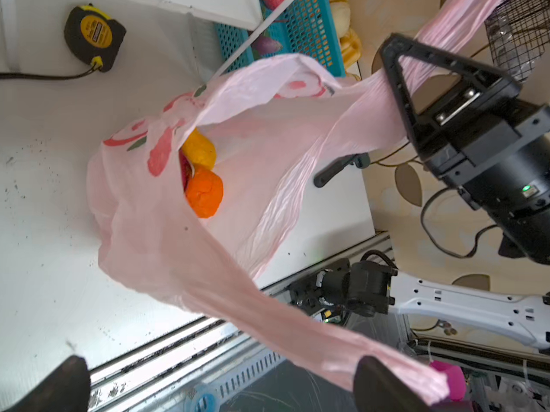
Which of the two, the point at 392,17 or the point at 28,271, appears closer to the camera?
the point at 28,271

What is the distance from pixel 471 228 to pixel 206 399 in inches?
26.54

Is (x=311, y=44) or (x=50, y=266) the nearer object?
(x=50, y=266)

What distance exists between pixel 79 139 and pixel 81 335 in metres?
0.243

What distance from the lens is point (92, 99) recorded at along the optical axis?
0.372 metres

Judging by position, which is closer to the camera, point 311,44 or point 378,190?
point 311,44

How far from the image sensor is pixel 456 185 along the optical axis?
0.750 feet

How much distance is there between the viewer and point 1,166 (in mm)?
292

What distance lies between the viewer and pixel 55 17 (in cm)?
35.2

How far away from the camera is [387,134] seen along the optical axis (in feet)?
0.903

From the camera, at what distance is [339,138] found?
11.14 inches

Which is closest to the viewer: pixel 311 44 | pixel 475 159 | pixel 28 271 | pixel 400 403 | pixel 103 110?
pixel 400 403

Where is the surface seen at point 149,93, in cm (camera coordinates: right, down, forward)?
(-20.1, -16.9, 43.5)

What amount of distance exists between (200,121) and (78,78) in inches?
12.18

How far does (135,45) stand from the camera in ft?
1.407

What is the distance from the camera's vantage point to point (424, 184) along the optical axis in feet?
2.636

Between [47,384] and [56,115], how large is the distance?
0.388 m

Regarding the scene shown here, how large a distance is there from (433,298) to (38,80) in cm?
65.3

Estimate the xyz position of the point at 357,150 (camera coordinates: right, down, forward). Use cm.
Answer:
(7.4, -4.9, 29.0)

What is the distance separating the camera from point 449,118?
0.237 m

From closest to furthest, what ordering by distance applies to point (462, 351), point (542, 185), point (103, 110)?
point (542, 185), point (103, 110), point (462, 351)

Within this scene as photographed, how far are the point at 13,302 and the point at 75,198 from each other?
0.134 meters

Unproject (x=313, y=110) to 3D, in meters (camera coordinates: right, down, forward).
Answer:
(0.032, -0.082, 0.276)
